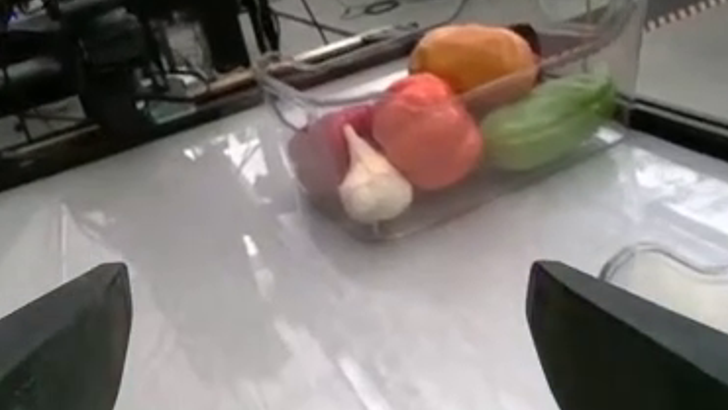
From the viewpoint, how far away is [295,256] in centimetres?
43.7

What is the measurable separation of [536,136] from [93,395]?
416 mm

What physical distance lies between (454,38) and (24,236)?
1.360 feet

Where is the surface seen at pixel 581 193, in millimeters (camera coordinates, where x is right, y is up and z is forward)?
(141, 8, 446)

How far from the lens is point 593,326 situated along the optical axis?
0.308 ft

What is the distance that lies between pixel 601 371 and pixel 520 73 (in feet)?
1.245

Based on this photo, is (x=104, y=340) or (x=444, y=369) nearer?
(x=104, y=340)

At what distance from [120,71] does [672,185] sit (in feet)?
1.781

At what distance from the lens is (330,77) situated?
79.6 centimetres

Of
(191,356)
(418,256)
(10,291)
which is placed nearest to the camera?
(191,356)

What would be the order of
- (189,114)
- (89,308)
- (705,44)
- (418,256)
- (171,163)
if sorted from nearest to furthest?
(89,308), (418,256), (171,163), (189,114), (705,44)

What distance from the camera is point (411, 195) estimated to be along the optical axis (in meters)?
0.438

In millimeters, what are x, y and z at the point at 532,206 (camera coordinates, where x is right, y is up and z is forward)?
(109, -1, 441)

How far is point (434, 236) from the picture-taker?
431 millimetres

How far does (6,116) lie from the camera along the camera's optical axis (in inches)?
39.46

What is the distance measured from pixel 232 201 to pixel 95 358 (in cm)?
45.5

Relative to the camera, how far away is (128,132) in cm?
71.2

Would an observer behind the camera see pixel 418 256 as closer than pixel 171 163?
Yes

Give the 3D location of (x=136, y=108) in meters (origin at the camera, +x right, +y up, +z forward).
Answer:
(-0.265, 0.112, 0.707)

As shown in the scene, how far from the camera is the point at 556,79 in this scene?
46.3 cm

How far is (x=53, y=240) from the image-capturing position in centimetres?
53.1

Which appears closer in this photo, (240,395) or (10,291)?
(240,395)

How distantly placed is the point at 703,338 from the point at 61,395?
79mm
